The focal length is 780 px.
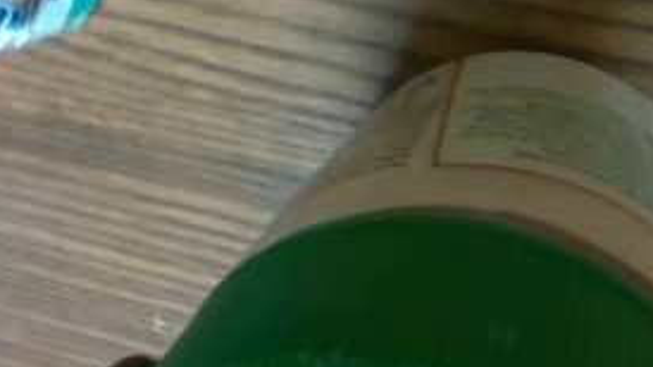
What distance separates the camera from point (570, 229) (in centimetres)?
7.7

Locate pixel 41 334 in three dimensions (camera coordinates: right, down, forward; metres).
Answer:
(-0.067, 0.036, 0.203)

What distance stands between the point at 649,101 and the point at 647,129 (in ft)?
0.044

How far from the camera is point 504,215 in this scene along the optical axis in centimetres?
7.7

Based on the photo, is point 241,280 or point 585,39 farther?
point 585,39

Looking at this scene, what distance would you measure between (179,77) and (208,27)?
1.3 cm

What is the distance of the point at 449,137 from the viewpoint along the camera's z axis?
9.5cm

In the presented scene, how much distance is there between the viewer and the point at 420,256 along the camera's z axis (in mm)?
73

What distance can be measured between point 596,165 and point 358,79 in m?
0.060

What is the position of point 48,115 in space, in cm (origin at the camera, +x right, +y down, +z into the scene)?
(-5.7, -1.5, 17.3)

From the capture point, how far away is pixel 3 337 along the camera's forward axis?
20.8 centimetres

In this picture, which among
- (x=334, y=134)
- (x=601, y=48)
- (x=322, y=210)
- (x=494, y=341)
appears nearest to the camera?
(x=494, y=341)

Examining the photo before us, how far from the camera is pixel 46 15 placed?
139 mm

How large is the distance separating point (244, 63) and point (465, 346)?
9.7 centimetres

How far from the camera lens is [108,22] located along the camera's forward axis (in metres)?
0.157

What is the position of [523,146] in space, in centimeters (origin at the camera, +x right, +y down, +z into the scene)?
(2.4, -0.4, 9.1)

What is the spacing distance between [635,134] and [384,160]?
1.56 inches

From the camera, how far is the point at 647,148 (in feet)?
0.343

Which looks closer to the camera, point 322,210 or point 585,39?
point 322,210

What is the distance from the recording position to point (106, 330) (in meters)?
0.195

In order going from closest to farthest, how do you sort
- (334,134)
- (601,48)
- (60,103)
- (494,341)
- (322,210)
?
(494,341) → (322,210) → (601,48) → (334,134) → (60,103)

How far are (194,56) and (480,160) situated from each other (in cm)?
8.1

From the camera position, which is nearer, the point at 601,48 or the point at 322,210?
the point at 322,210
